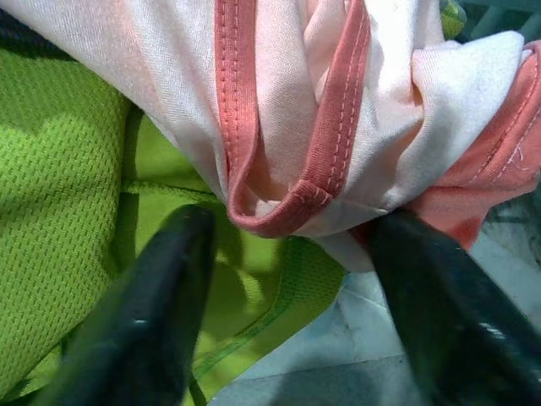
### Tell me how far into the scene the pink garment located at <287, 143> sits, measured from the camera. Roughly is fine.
It's roughly 7 cm from the lens.

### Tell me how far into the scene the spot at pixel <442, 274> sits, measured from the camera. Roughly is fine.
It's roughly 7 cm from the lens.

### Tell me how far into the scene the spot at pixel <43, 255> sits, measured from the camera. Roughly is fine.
It's roughly 9 cm from the lens.

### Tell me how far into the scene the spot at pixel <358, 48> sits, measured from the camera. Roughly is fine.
It's roughly 8 cm from the lens.

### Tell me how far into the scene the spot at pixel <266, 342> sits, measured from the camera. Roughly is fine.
It's roughly 15 cm from the lens.

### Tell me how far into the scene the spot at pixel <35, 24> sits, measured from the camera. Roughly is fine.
It's roughly 7 cm from the lens.

